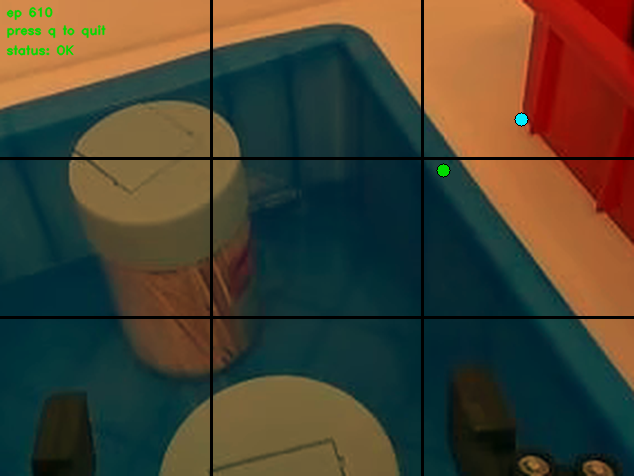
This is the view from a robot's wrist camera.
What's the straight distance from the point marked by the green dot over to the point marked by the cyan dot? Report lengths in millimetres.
130 mm
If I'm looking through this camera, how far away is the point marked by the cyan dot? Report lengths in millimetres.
369 mm
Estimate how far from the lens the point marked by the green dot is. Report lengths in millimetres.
252 mm
